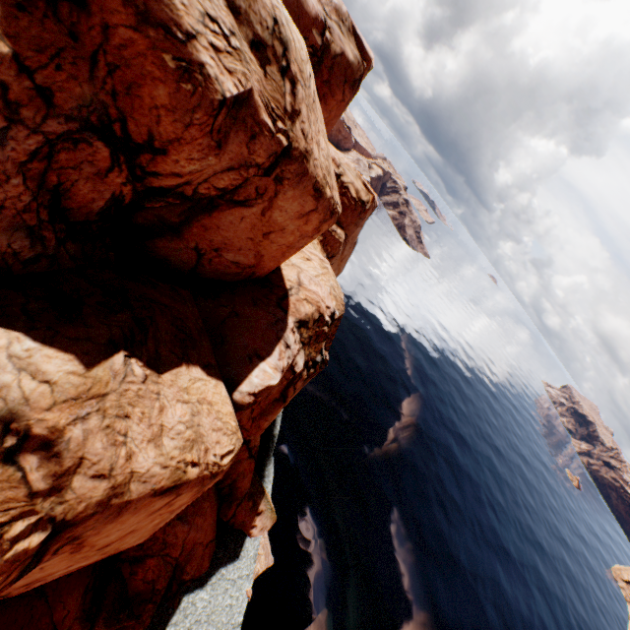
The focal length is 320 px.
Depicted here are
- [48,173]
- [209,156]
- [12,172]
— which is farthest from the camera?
[209,156]

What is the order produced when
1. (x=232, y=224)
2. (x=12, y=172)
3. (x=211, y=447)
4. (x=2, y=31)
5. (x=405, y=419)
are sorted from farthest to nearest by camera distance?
(x=405, y=419) → (x=232, y=224) → (x=211, y=447) → (x=12, y=172) → (x=2, y=31)

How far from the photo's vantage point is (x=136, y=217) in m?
14.5

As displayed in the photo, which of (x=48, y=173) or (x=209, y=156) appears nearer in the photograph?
(x=48, y=173)

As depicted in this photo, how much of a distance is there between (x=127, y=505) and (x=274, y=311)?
13.6 m

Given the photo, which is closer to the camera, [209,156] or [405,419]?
[209,156]

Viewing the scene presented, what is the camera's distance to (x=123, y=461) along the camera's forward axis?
10422mm

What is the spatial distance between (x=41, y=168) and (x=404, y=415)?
57.4 metres

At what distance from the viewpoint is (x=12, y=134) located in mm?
7945

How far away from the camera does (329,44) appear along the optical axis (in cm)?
1856

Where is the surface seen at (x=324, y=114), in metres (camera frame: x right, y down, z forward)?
(0.64, -13.69, 21.53)

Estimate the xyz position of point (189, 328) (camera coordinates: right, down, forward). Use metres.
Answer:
(-5.87, 0.62, 14.73)

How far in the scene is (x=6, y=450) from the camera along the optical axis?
7.85m

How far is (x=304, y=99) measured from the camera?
15.0m

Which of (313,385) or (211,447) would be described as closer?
(211,447)

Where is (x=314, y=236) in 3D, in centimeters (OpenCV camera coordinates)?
(-3, -522, 2103)

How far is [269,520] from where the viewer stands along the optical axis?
2877cm

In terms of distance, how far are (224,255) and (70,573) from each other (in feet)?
58.3

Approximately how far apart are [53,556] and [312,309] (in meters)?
17.8

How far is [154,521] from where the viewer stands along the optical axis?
45.8 ft

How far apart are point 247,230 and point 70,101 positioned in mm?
9379

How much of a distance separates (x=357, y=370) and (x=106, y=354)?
46131 mm

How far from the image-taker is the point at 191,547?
20.3 m
